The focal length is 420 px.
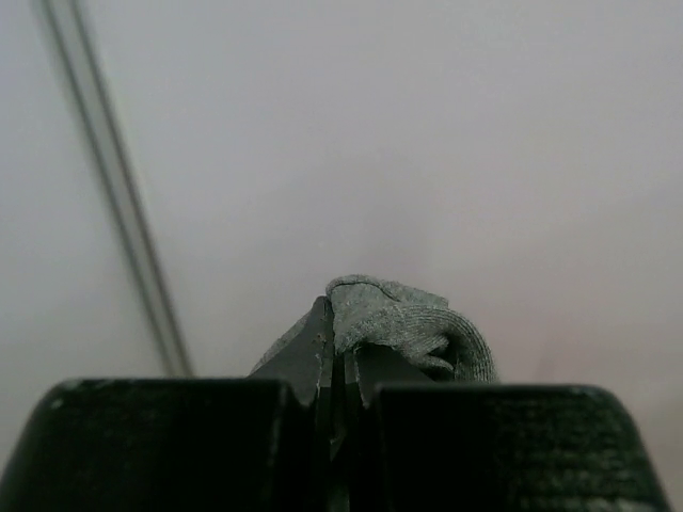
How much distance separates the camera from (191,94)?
1.311ft

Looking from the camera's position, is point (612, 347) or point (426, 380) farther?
point (612, 347)

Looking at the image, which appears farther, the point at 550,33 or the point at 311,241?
the point at 311,241

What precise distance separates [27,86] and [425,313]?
0.45m

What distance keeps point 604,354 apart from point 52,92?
639 millimetres

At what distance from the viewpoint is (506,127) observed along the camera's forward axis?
36.7cm

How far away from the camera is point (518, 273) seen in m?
0.44

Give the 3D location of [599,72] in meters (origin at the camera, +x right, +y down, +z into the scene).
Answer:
(0.207, -0.149, 0.333)

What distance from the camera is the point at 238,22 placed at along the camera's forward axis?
362 mm

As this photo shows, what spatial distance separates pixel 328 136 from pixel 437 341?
32.5 cm

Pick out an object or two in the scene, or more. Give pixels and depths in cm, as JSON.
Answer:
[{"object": "grey shorts", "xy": [411, 324], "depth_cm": 10.3}]

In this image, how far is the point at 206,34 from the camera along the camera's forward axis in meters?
0.37

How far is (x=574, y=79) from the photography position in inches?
13.34

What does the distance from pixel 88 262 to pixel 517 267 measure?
459 mm

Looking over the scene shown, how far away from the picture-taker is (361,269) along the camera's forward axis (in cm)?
46.8

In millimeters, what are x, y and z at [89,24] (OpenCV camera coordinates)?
(-234, -213, 378)

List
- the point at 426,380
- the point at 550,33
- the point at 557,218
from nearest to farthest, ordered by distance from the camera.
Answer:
the point at 426,380
the point at 550,33
the point at 557,218

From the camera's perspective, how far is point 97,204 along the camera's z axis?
441 millimetres
